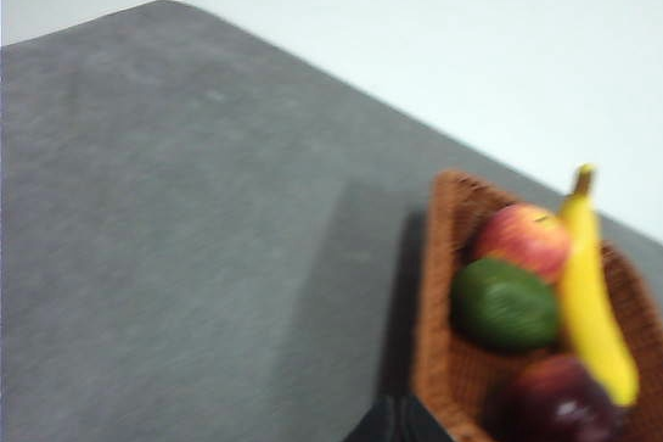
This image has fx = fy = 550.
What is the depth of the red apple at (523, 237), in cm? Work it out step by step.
True size ≈ 6.2 cm
Edges: (486, 225), (568, 253)
Size in pixels = √((568 − 486)² + (253 − 225)²) = 87 px
Distance = focal length × true size / size in pixels = 550 × 6.2 / 87 = 39.2 cm
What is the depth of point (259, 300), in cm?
32.2
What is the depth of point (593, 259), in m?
0.42
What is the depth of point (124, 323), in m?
0.27
